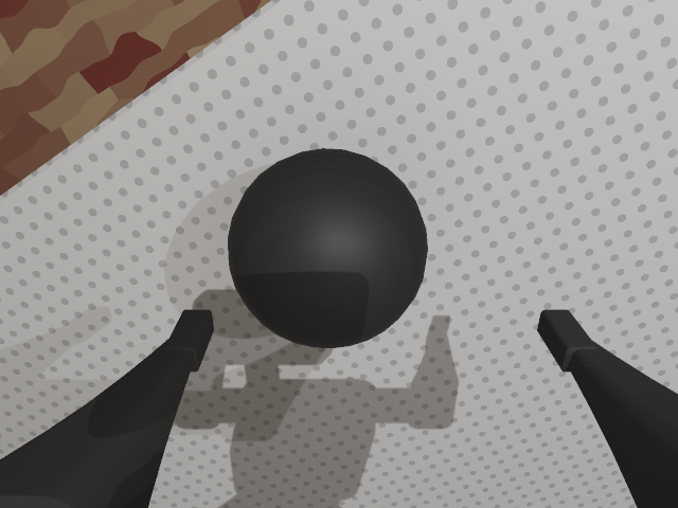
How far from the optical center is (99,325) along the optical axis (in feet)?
0.734

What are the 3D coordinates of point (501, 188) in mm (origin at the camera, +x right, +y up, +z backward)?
(64, 25, -195)

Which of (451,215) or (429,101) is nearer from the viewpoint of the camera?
(429,101)

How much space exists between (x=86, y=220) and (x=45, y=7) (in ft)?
2.972

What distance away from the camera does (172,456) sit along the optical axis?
26.3cm

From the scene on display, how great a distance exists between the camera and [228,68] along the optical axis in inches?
6.84

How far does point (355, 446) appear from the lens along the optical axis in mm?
260

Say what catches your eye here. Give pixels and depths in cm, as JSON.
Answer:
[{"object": "ball", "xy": [327, 248], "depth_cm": 13.6}]

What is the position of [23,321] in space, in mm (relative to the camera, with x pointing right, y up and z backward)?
(-141, -30, -223)

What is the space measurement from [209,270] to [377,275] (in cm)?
9.7

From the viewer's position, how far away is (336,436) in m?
0.257

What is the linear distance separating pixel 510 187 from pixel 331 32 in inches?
3.51

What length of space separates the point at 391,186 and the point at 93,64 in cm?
96.8

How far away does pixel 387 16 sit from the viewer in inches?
6.55

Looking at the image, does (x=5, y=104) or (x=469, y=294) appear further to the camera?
(x=5, y=104)

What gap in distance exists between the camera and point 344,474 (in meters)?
0.270

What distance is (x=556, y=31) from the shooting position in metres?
0.169

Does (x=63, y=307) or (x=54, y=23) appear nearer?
(x=63, y=307)
